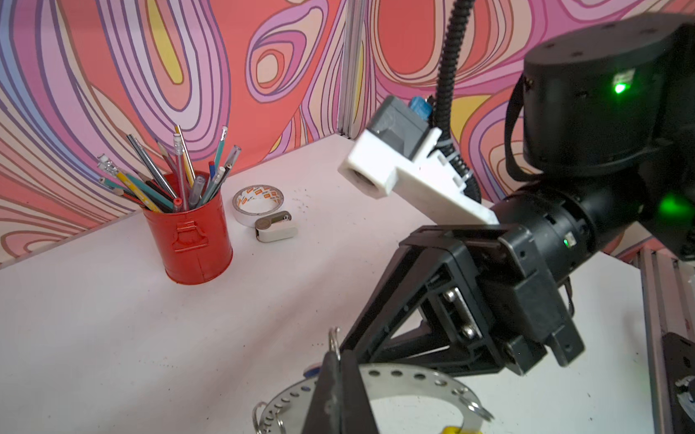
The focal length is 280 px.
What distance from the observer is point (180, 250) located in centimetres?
33.7

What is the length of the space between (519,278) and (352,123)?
0.80 m

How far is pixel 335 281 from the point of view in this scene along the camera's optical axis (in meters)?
0.41

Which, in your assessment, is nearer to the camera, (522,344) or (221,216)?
(522,344)

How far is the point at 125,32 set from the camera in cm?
39.6

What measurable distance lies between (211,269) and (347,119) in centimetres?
62.4

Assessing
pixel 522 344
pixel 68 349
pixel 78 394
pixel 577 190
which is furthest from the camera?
pixel 68 349

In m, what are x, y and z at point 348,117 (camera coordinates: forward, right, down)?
(0.854, 0.002, -0.289)

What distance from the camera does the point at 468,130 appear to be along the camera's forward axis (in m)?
0.66

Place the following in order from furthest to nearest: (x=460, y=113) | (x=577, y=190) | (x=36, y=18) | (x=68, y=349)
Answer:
(x=460, y=113)
(x=36, y=18)
(x=68, y=349)
(x=577, y=190)

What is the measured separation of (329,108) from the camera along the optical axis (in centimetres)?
79.8

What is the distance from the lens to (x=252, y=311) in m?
0.36

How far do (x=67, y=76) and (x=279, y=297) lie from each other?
41.1 centimetres

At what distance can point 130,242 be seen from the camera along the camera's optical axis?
0.42 meters

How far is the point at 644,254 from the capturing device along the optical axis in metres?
0.54

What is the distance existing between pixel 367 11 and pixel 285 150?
1.274 feet

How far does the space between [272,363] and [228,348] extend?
0.06m

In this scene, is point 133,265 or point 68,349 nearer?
point 68,349

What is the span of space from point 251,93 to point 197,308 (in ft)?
1.43

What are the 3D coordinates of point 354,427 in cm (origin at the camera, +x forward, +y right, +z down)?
(6.5, 0.1, 4.5)

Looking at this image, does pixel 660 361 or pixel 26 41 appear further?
pixel 660 361

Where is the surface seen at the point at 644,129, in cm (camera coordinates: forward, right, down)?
(14.6, 15.1, -4.2)

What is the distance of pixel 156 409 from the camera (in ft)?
0.88
